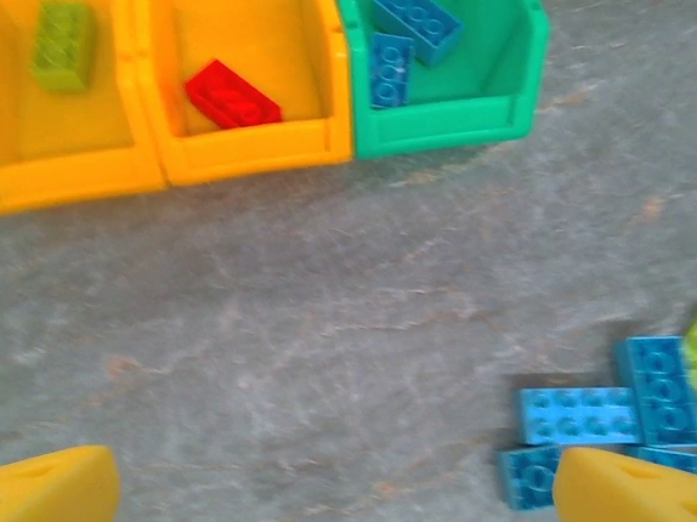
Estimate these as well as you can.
[request] Does the lime lego @ (64, 45) lie to the left of the claw here?
[reply] Yes
[request] Express, in the camera's frame, the shift needed to bring the red lego @ (231, 95) to the location of the lime lego @ (64, 45): left/right, up/down, forward/back. (in centimeters) Roughly is fine. Positive means right and down and forward.
[reply] [-12, -4, +1]
